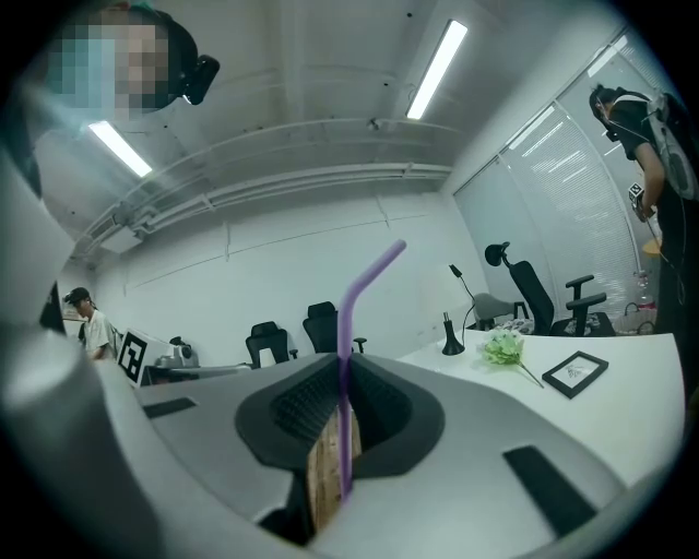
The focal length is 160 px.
From where the picture was taken, the surface at (234, 348) is about 184 cm away.
The segment joining the surface at (324, 195) and the surface at (234, 309) has a length of 218 cm.
The distance from the camera to the surface at (324, 195) is 250 cm.
Measured in 3D, the distance from the surface at (367, 194) to the surface at (466, 210) is 176 cm.
The scene depth at the surface at (367, 194) is 262 cm.
The surface at (374, 238) appears at a camera distance of 245 cm.
The estimated distance from the surface at (234, 348) to the surface at (374, 238) is 253 cm.
